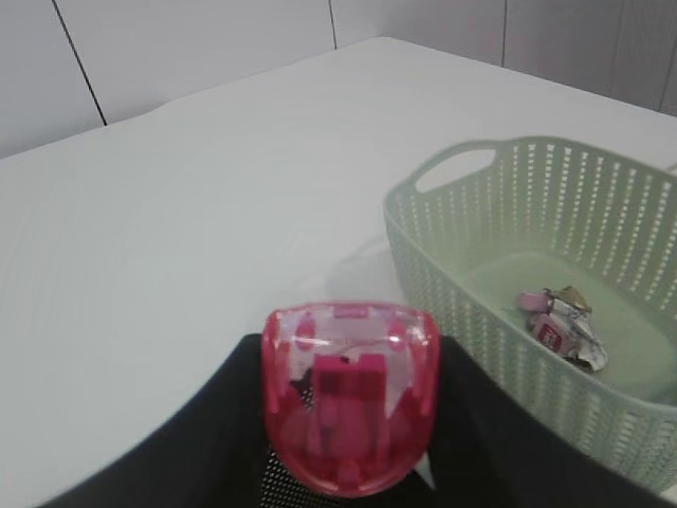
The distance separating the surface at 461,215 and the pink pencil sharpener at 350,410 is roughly 11.1 in.
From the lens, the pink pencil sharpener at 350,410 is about 4.2 in away.
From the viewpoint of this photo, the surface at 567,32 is 48.6 in away.
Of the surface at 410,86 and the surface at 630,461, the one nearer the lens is the surface at 630,461.
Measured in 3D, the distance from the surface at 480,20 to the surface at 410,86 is 18.1 in.
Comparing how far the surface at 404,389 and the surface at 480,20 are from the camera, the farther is the surface at 480,20.
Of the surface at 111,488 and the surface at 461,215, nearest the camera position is the surface at 111,488.
